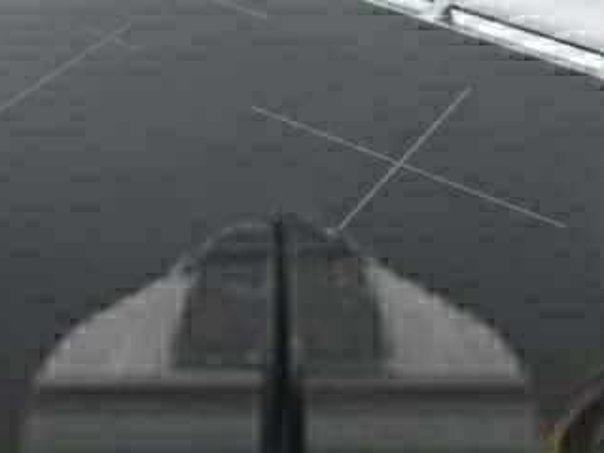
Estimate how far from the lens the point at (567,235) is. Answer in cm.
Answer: 71.5 centimeters
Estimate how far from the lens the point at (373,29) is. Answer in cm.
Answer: 87.8 centimeters
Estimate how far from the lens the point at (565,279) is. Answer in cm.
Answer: 68.6 centimeters
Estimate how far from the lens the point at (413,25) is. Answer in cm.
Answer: 88.6 centimeters
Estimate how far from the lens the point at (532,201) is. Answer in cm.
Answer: 73.8 centimeters
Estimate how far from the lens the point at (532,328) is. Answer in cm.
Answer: 65.3 centimeters
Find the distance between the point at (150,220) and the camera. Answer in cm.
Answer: 70.3 centimeters
